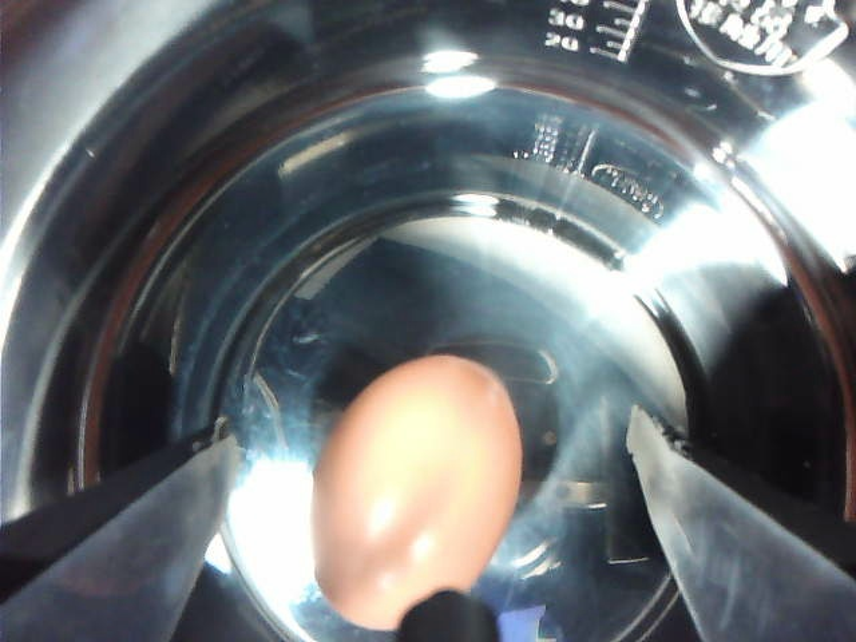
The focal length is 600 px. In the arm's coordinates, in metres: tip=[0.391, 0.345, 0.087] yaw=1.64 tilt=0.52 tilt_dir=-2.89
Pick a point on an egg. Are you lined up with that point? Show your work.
Egg: pixel (416, 483)
Spot straight below the gripper: (438, 435)
Error right in the picture ≈ -0.001 m
Error up in the picture ≈ -0.007 m
Picture right, in the arm's axes = (cos(yaw), sin(yaw)) = (cos(1.64), sin(1.64)) = (-0.069, 0.998)
Picture up, in the arm's axes = (-sin(yaw), cos(yaw)) = (-0.998, -0.069)
Move = error right * picture right + error up * picture up = -0.001 * (-0.069, 0.998) + (-0.007) * (-0.998, -0.069) = (0.007, -0.001) m
New position = tip + move = (0.391, 0.345) + (0.007, -0.001) = (0.398, 0.344) m
Length of the move = sqrt(0.007^2 + (-0.001)^2) = 0.007 m
Lined up (within 0.02 m)? 0.007 < 0.02, so yes
